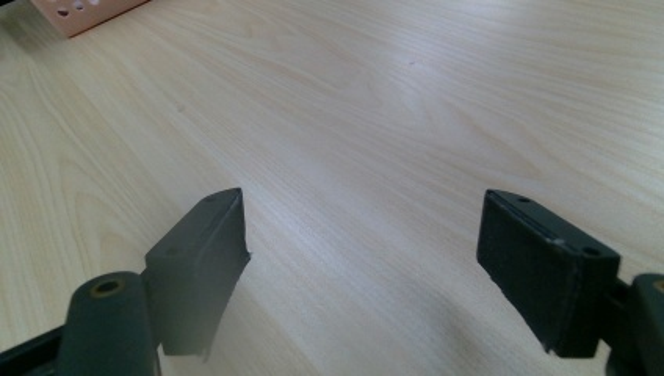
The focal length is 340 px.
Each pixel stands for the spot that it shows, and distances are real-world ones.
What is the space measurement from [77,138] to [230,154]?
0.122 m

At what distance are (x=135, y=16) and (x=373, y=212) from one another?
343 mm

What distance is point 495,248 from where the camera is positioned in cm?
9.0

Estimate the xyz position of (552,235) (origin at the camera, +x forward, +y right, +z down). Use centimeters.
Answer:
(7.1, 4.6, 1.0)

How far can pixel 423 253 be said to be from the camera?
0.483 ft

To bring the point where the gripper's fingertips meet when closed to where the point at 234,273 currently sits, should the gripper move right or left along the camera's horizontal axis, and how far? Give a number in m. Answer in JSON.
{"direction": "left", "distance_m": 0.036}

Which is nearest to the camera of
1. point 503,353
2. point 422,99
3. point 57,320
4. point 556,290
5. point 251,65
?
point 556,290

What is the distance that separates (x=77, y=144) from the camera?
23.0 centimetres

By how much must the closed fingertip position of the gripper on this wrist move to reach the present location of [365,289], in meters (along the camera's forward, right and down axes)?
(0.029, 0.005, 0.036)

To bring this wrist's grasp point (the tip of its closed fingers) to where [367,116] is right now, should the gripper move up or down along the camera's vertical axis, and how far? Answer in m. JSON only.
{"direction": "up", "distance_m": 0.049}

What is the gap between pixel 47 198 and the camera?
7.95 inches

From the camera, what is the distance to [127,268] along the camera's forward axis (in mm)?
164

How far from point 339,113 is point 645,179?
0.155m

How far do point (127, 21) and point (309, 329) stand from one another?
365 millimetres

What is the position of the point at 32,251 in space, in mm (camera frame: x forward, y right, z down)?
(179, -159, 34)

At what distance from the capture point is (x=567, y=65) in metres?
0.207

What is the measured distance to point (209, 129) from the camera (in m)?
0.219

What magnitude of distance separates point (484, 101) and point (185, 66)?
8.78 inches

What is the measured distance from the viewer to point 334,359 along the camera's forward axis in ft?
0.417

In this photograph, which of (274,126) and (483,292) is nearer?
(483,292)

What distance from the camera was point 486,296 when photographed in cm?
13.3

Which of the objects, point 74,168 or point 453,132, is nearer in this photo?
point 453,132

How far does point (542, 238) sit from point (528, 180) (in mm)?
104

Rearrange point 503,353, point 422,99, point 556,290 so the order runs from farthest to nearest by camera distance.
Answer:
1. point 422,99
2. point 503,353
3. point 556,290

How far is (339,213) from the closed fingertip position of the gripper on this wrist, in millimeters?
54

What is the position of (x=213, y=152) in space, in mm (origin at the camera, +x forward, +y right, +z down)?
(205, -71, -21)
